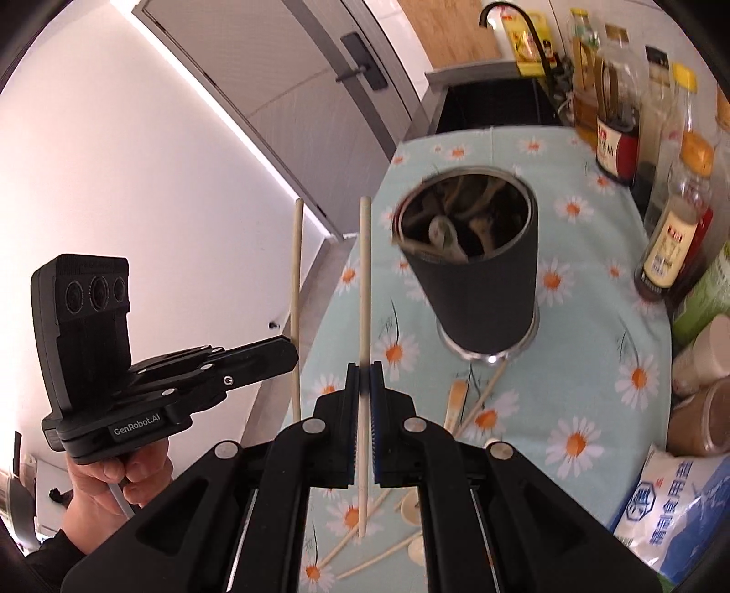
how far away is the point at (247, 483) from the camera in this shot
A: 2.6 cm B: 4.1 cm C: 6.3 cm
Answer:
C
Can you tell me whether the point at (274, 371) or the point at (433, 359) is closer to the camera?
A: the point at (433, 359) B: the point at (274, 371)
Answer:
B
How far is the point at (481, 242) from me, looking through this camera?
A: 23.6 cm B: 42.9 cm
Answer:
A
From the camera's viewpoint, is the point at (325, 68) closer in than the point at (220, 106)?
A: Yes B: No
Answer:
A
